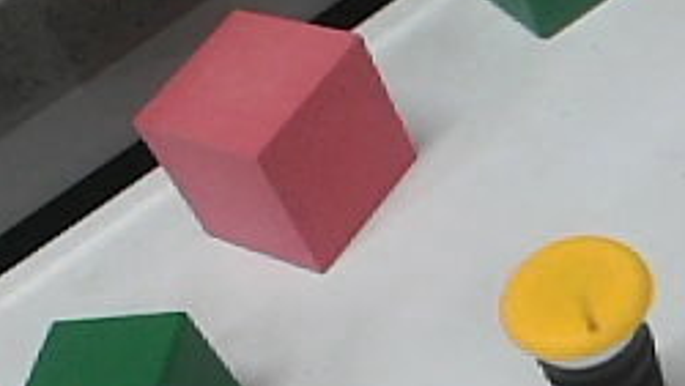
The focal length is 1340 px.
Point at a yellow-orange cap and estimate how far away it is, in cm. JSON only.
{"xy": [576, 299], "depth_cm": 32.1}
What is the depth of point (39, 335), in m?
0.50
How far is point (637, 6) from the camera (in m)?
0.50
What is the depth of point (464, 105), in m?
0.50
